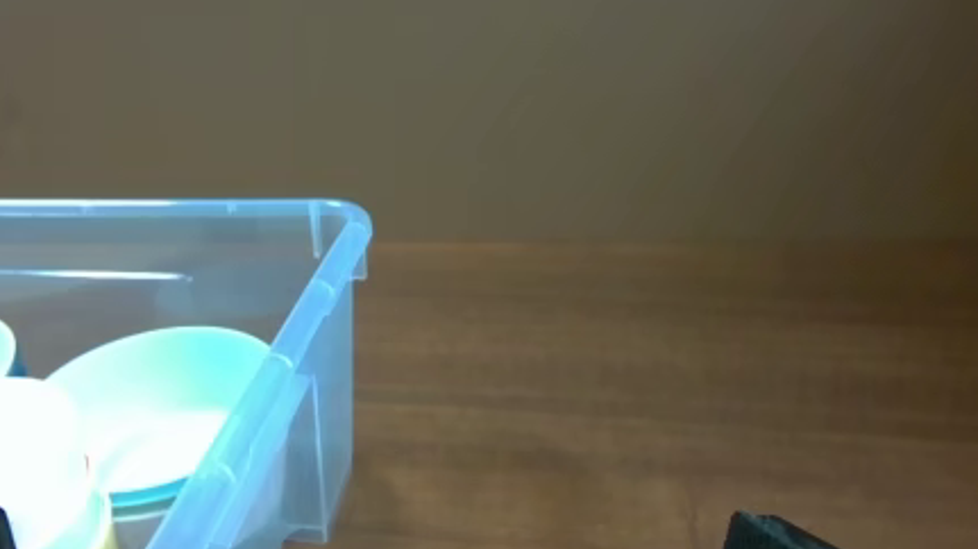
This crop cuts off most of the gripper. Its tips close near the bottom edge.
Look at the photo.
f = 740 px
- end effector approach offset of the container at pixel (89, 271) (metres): 0.282
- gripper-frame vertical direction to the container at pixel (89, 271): down
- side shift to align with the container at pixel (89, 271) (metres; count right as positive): -0.160
